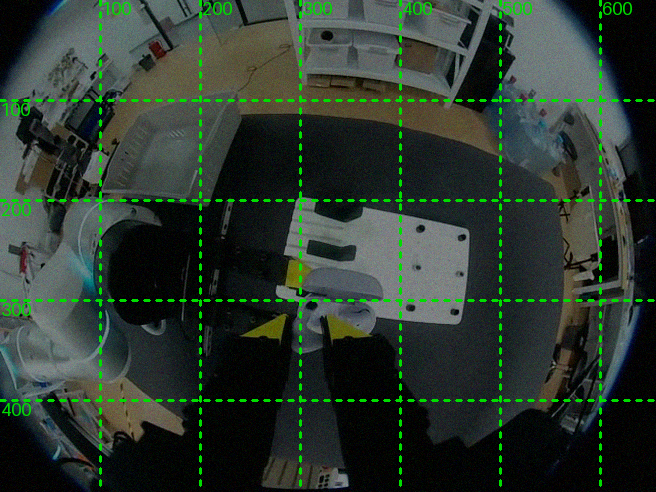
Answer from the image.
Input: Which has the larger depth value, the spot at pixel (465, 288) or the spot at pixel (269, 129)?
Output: Of the spot at pixel (465, 288) and the spot at pixel (269, 129), the one sitting further away is the spot at pixel (269, 129).
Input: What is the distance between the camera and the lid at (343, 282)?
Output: Relative to the camera, the lid at (343, 282) sits at a depth of 12.1 cm.
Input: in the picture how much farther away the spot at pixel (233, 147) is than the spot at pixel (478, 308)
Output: The distance from the camera to the spot at pixel (233, 147) exceeds that to the spot at pixel (478, 308) by 11.0 cm.
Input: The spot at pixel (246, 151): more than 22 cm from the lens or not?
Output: Yes
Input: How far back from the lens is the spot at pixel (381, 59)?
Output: The spot at pixel (381, 59) lies at roughly 102.8 cm from the camera.
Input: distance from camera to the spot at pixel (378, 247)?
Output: The camera's distance to the spot at pixel (378, 247) comes out to 31.0 cm.
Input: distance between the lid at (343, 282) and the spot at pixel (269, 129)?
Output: Measured point to point, the lid at (343, 282) and the spot at pixel (269, 129) are 37.6 cm apart.
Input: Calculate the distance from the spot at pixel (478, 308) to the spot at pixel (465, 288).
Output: Measured in 3D, the distance from the spot at pixel (478, 308) to the spot at pixel (465, 288) is 4.7 cm.
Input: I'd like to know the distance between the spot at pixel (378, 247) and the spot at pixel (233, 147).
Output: From the spot at pixel (378, 247) to the spot at pixel (233, 147) it is 33.3 cm.
